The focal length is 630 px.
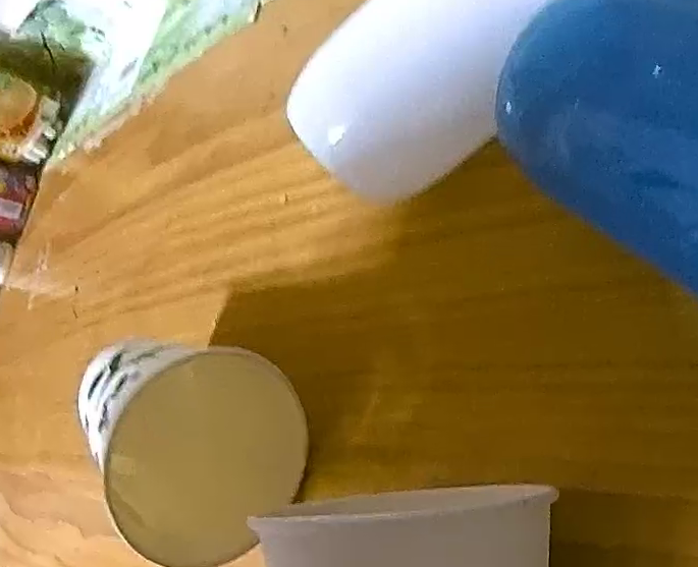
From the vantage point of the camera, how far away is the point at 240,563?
0.220m

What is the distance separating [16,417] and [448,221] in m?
0.407

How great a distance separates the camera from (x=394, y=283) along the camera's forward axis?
0.207 metres

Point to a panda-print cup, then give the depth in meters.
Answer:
(191, 455), 0.182 meters

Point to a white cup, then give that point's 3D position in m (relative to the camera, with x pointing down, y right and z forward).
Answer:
(420, 63), at (-0.061, 0.016, 0.165)

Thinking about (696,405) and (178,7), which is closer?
(696,405)

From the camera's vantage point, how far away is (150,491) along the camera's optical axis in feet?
0.572

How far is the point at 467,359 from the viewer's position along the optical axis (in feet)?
0.585

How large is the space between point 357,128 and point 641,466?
0.119 m

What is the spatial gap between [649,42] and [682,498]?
4.09 inches

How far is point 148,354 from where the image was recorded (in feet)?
0.673

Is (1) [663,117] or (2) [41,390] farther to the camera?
(2) [41,390]

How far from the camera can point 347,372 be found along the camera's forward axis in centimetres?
20.8

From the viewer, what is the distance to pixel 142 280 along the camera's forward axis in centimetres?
33.7

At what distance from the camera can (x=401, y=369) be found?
7.62 inches

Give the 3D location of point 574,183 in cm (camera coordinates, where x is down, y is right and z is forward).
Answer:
(-2.4, 4.7, 13.2)

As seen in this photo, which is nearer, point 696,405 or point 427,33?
point 696,405

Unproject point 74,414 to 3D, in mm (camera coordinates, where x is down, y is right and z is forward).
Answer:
(67, -173, 362)

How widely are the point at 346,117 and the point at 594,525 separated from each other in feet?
0.426
